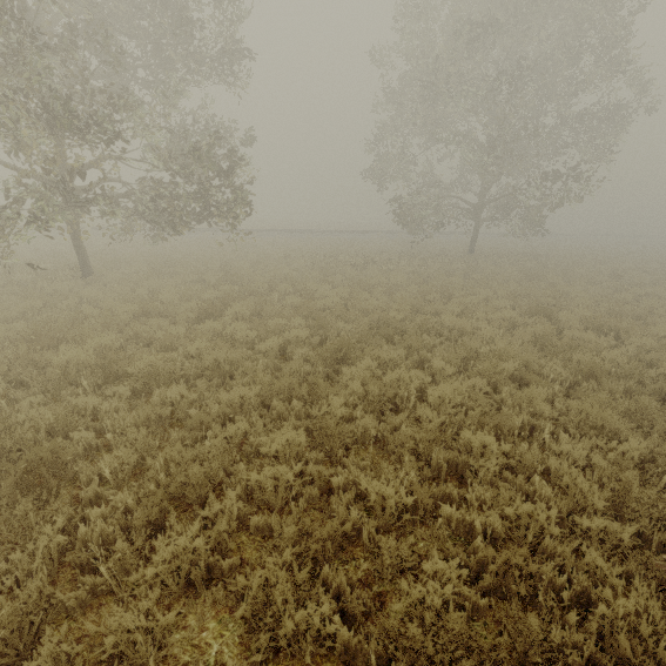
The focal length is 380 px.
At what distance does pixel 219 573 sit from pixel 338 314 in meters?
8.05

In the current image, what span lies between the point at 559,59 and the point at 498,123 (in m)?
4.10

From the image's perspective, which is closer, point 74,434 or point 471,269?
point 74,434

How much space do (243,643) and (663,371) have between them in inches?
357

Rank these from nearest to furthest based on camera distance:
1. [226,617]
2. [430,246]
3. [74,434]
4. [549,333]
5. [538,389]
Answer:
[226,617] < [74,434] < [538,389] < [549,333] < [430,246]

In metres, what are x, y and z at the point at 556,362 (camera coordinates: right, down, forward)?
(5.08, 0.68, 8.37)

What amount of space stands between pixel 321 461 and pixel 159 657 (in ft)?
8.77

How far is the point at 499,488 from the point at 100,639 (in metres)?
4.23

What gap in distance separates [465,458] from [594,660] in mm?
2446

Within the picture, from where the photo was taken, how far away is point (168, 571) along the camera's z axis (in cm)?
331

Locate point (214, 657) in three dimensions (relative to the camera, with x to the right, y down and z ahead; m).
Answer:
(-0.97, 2.65, 3.02)

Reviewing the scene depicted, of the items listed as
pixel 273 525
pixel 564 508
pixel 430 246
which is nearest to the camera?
pixel 273 525

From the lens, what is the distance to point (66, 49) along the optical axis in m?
10.3

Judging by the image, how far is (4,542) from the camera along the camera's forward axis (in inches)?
146

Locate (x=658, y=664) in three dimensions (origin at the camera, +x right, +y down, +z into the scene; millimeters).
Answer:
(2698, 2748, 2948)

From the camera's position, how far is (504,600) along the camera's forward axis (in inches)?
124

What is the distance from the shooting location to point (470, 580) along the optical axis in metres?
3.68

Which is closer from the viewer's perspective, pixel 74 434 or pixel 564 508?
pixel 564 508

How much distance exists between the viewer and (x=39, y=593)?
3.22 meters

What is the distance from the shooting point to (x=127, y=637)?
2.76 meters

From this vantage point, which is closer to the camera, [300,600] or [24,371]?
[300,600]

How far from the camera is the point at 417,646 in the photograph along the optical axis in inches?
107
